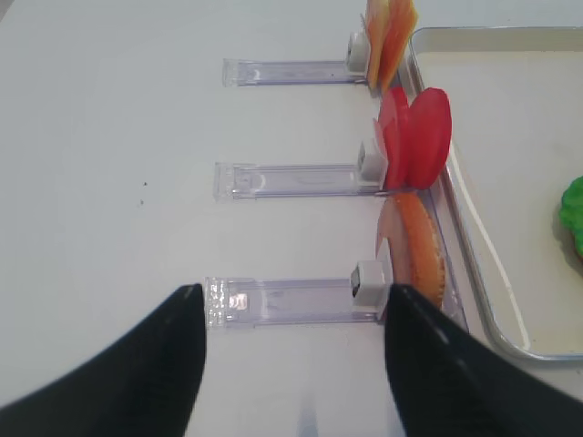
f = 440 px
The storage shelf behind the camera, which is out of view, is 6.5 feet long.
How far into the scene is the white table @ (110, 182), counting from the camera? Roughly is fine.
~365 mm
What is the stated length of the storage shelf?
6.5 feet
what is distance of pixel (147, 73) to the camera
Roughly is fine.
~435 mm
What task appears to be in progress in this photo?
A gripper appears to be handling or sorting pieces that resemble toy food.
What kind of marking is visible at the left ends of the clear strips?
Small speckled marks
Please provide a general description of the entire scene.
Three clear strips with white blocks at their right ends lie on a pale surface, with orange, red and brown rounded pieces beside the blocks. A pale tray holding a green item is on the right, and two dark gripper fingers are visible at the bottom.
